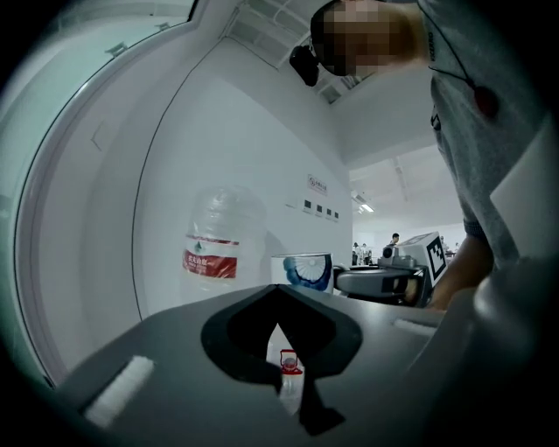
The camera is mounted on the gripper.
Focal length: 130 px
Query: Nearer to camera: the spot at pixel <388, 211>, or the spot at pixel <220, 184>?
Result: The spot at pixel <220, 184>
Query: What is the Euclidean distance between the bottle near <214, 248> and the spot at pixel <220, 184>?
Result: About 1.2 feet
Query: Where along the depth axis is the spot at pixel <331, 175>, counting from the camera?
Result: About 3.9 feet
